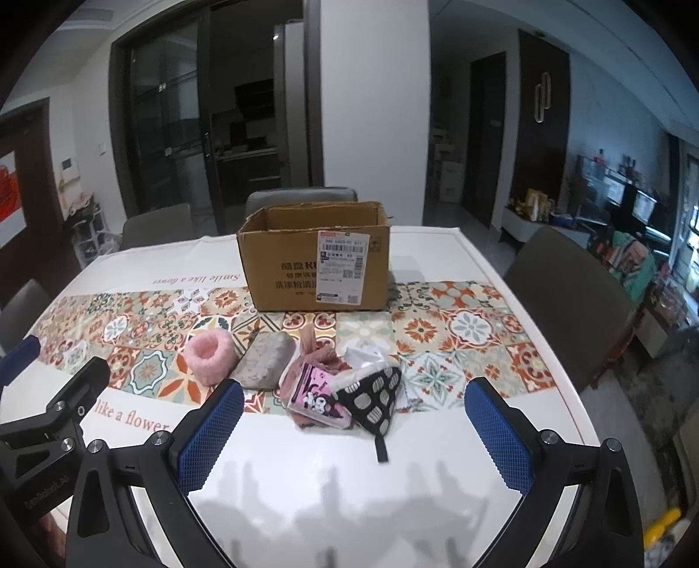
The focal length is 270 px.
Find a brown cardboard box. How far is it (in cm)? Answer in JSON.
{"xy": [278, 239], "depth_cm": 37.6}
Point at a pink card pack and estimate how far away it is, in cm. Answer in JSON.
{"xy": [314, 401], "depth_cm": 27.1}
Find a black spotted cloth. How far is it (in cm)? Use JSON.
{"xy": [370, 399], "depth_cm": 26.3}
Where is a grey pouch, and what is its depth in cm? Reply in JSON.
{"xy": [265, 359], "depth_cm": 33.8}
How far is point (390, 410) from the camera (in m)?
0.29
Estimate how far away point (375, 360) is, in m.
0.35
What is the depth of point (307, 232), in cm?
37.1
